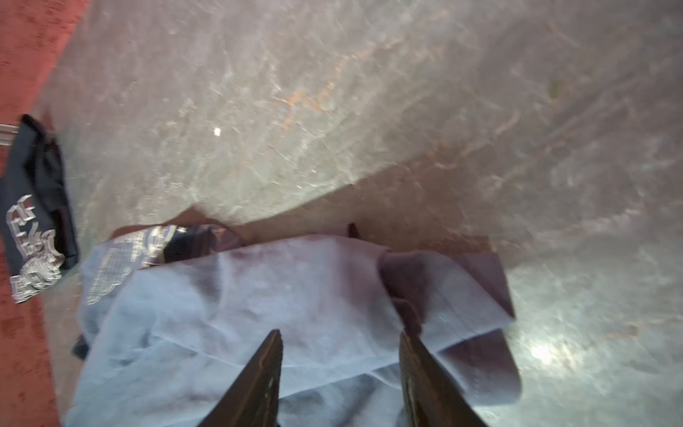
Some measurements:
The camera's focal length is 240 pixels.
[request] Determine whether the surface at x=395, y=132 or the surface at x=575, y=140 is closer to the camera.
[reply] the surface at x=575, y=140
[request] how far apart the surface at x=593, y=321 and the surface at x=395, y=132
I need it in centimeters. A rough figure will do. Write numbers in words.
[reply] fourteen centimetres
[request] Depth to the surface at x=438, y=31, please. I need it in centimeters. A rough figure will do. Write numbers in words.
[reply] fourteen centimetres
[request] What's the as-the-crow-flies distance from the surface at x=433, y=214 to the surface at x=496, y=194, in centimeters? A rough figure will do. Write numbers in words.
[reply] three centimetres
